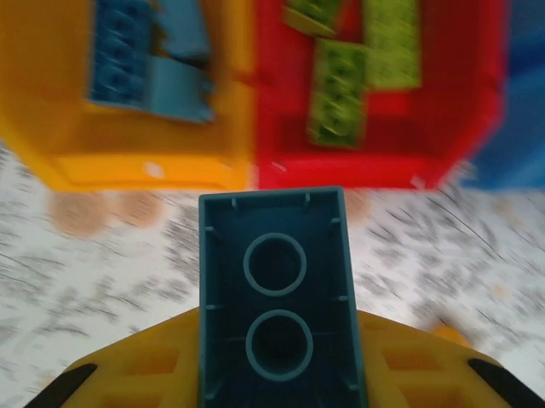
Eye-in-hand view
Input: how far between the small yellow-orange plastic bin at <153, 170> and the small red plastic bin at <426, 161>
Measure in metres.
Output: 0.159 m.
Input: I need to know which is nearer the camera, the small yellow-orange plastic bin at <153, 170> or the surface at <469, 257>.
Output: The small yellow-orange plastic bin at <153, 170>.
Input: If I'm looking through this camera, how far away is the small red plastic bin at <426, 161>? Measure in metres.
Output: 0.198 m.
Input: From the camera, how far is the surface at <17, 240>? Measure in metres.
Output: 0.225 m.
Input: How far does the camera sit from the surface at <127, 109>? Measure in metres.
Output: 0.217 m.
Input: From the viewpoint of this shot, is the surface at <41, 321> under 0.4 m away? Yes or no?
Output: Yes.
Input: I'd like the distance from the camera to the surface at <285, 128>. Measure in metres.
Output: 0.227 m.
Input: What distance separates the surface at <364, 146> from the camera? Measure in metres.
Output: 0.232 m.
